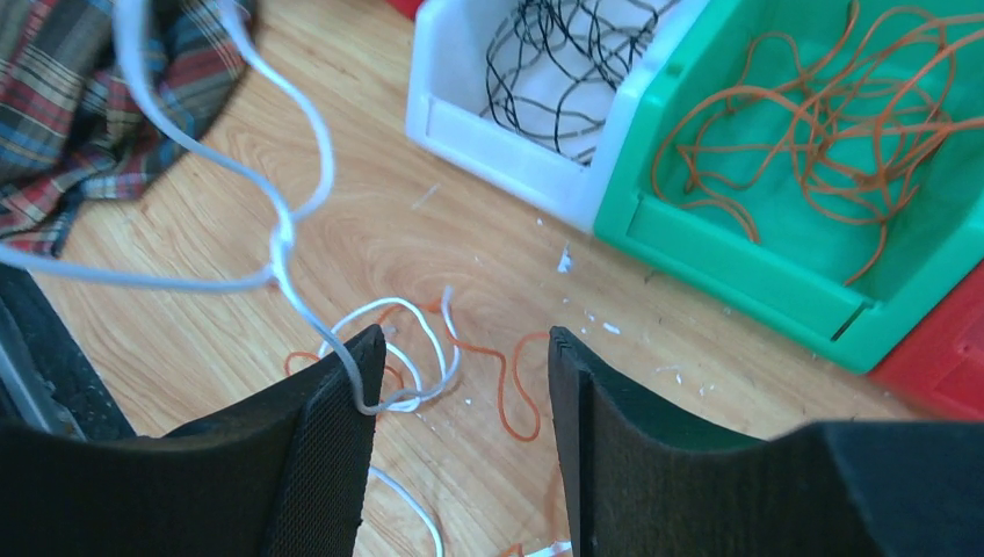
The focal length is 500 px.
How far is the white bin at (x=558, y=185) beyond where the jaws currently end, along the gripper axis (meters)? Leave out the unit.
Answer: 0.104
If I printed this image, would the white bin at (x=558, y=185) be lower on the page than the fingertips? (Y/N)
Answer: N
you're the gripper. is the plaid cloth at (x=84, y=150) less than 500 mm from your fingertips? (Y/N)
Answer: Y
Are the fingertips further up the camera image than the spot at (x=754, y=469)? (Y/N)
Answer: Y
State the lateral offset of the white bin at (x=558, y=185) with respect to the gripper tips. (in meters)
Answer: right: 0.039
